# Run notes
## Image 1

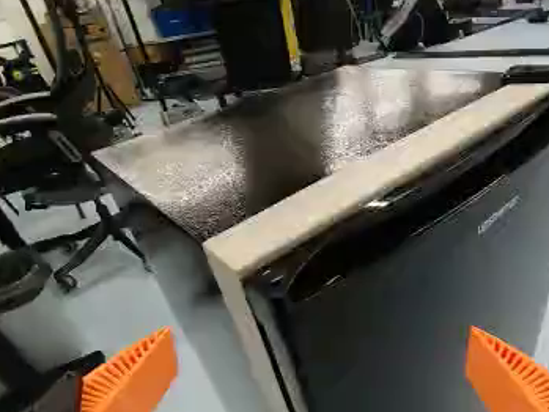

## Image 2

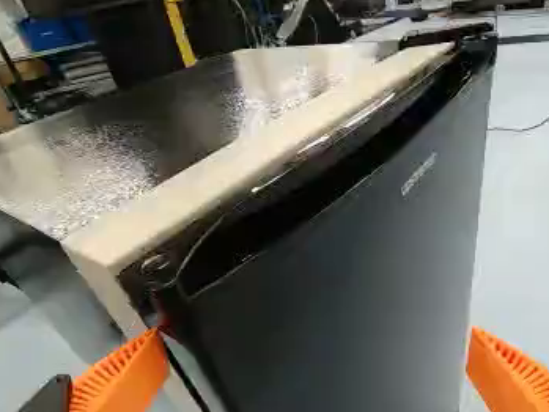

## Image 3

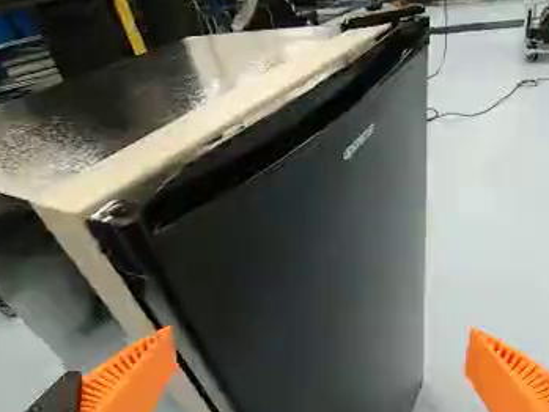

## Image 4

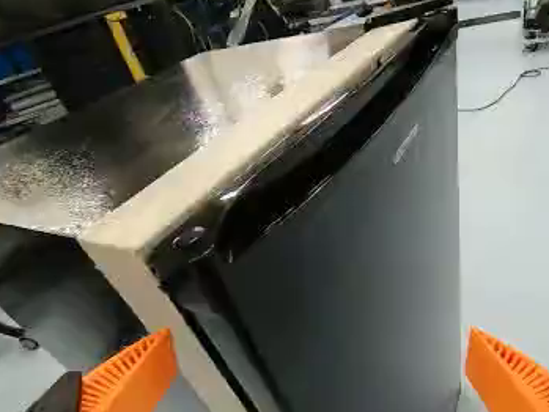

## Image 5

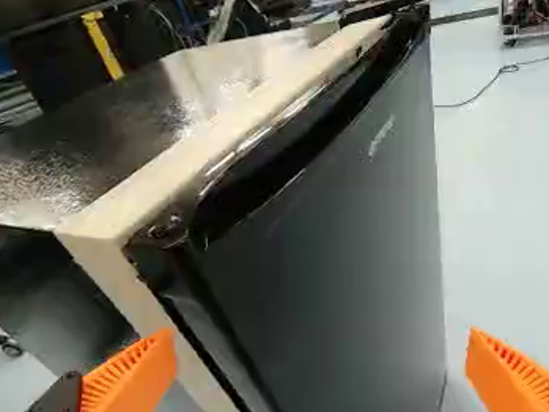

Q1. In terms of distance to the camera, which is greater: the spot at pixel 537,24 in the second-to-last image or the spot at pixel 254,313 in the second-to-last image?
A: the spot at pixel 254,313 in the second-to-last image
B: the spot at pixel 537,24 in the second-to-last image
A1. B

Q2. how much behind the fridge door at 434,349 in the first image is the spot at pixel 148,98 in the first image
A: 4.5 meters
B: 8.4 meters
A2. A

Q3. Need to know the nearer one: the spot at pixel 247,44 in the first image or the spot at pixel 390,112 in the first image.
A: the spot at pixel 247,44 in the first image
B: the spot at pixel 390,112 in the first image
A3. B

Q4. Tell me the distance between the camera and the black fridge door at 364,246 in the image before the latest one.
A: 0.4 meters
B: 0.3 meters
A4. B

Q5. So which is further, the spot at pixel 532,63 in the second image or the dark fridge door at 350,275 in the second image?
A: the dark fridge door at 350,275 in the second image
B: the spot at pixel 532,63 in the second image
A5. B

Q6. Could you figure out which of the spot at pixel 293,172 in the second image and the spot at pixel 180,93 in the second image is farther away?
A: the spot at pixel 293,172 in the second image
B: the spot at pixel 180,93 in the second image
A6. B

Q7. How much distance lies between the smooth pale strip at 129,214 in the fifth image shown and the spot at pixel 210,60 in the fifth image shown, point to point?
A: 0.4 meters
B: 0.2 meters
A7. A

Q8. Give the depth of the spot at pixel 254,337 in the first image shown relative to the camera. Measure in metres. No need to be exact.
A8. 0.3 meters

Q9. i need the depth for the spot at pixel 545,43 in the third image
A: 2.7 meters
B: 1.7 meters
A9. A

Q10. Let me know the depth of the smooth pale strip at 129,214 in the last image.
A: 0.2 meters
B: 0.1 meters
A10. A

